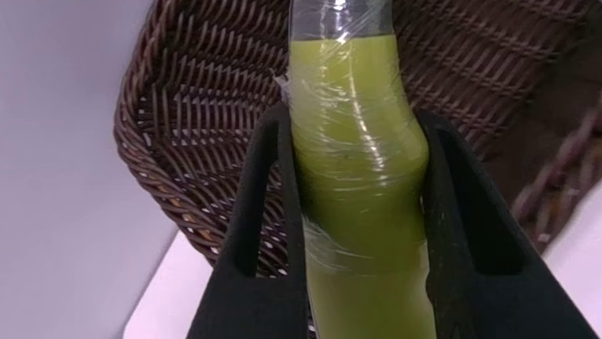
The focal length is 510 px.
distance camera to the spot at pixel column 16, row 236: 303 millimeters
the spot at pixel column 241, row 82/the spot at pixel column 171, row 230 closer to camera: the spot at pixel column 241, row 82
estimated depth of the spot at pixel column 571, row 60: 217 millimeters
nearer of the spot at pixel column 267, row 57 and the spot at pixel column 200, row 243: the spot at pixel column 200, row 243
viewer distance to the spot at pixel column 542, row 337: 72 millimeters
